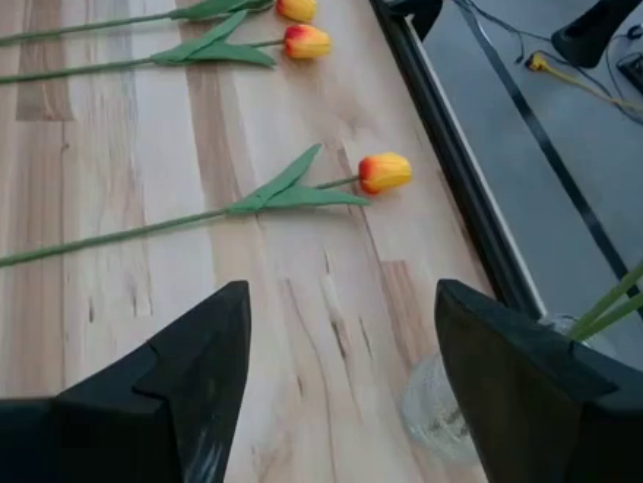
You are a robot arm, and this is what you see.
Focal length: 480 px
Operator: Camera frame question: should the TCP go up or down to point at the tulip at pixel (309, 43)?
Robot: up
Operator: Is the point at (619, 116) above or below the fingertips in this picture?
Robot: above
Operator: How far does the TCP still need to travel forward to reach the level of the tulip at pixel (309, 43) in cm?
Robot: 38.9 centimetres
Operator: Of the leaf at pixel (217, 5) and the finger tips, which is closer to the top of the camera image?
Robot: the leaf at pixel (217, 5)
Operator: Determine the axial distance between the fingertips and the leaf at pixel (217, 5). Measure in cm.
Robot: 40.8 centimetres
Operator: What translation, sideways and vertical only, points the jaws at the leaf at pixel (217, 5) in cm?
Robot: left by 9.3 centimetres, then up by 9.3 centimetres
